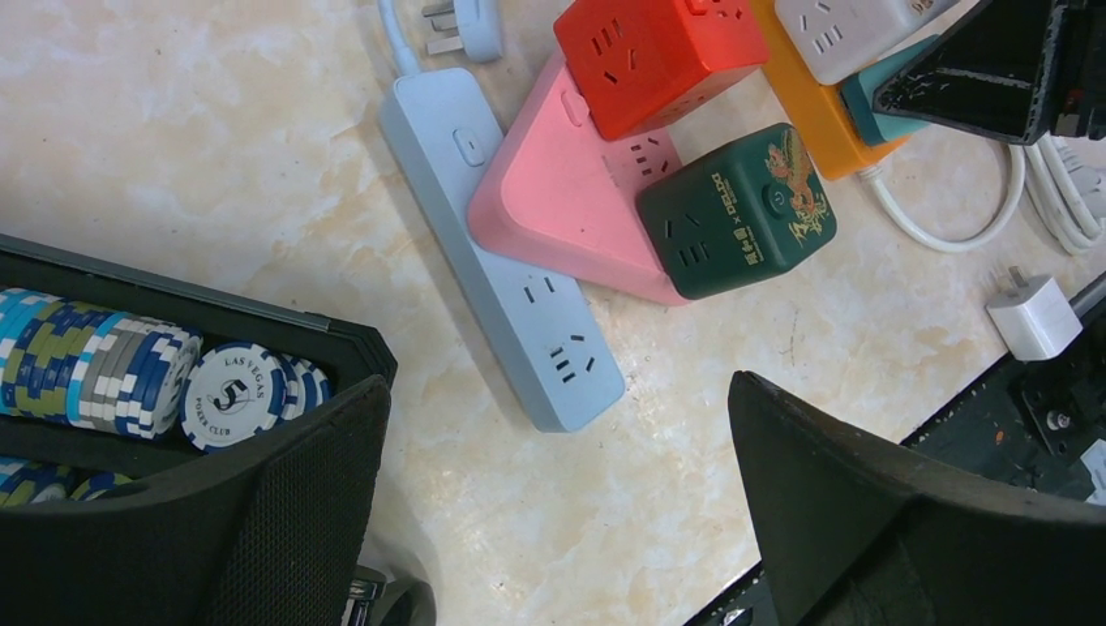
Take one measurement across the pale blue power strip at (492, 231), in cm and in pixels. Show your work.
Physical span ≈ 17.2 cm
Endpoints: (413, 74), (589, 421)
Span in pixels = √((589 - 413)² + (421 - 74)²) = 389 px
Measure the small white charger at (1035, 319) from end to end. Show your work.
Physical span ≈ 5.2 cm
Endpoints: (1013, 283), (1056, 355)
Span in pixels = √((1056 - 1013)² + (355 - 283)²) = 84 px
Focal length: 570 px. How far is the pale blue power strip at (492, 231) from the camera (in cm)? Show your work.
Depth = focal length · physical span / span in pixels = 570 · 17.2 / 389 = 25.2 cm
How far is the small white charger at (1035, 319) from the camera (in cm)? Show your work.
Depth = focal length · physical span / span in pixels = 570 · 5.2 / 84 = 35.3 cm
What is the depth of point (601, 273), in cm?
26.1
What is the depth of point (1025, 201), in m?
0.403
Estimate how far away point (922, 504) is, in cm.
7.2
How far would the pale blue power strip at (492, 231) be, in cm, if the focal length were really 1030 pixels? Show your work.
Depth = focal length · physical span / span in pixels = 1030 · 17.2 / 389 = 45.5 cm
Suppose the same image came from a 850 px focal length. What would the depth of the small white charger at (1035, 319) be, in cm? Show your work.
Depth = focal length · physical span / span in pixels = 850 · 5.2 / 84 = 52.6 cm
